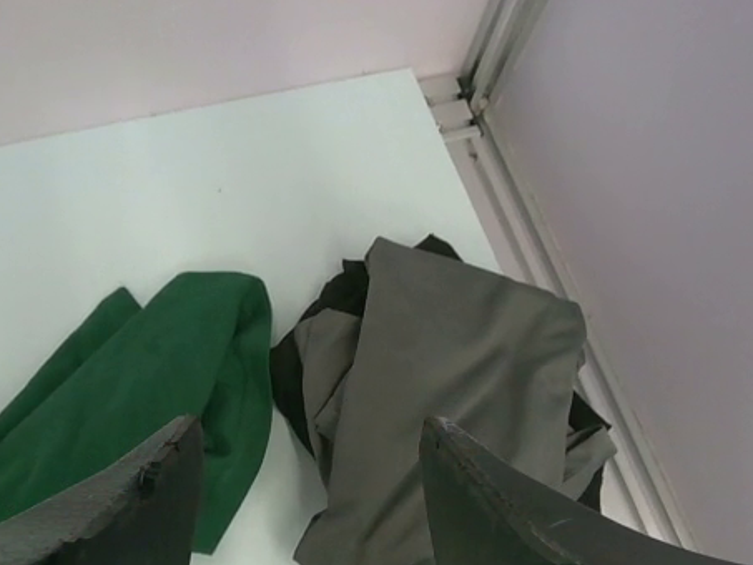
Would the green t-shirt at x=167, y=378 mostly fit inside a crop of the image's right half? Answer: no
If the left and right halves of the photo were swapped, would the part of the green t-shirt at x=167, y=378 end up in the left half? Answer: no
